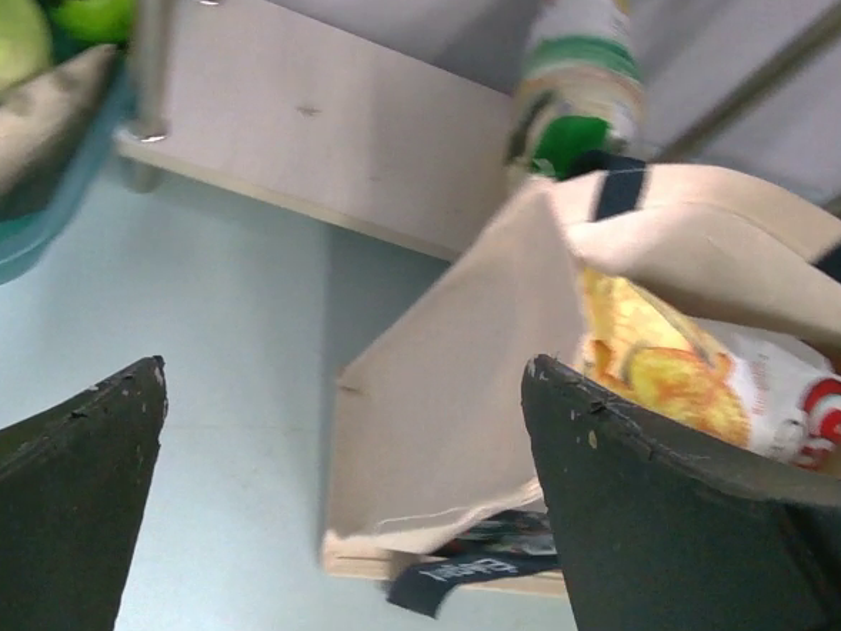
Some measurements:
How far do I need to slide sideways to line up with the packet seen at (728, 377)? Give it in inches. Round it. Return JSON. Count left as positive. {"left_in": -8}
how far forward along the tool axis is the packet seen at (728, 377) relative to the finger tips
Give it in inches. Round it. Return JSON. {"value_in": 4}
